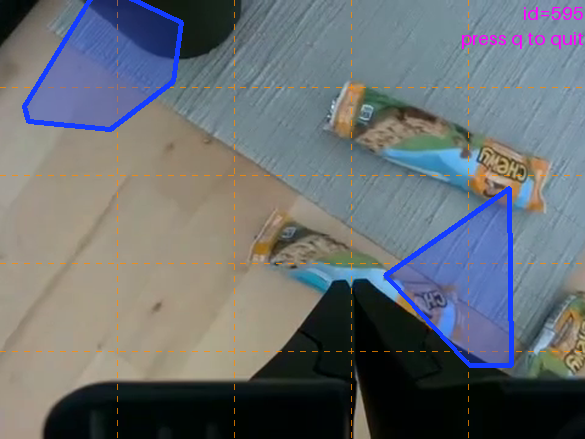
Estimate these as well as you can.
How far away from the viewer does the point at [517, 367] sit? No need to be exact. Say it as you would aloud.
two hundred twenty-eight millimetres
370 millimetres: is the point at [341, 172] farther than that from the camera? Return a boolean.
false
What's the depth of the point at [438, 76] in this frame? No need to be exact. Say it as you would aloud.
two hundred fifty-four millimetres
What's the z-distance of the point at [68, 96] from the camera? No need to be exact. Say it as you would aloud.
two hundred forty-nine millimetres
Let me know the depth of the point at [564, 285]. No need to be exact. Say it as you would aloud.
two hundred forty-one millimetres
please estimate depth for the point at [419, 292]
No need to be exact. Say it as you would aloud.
two hundred twenty-one millimetres
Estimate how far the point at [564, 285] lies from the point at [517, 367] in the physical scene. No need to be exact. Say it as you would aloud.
sixty-one millimetres
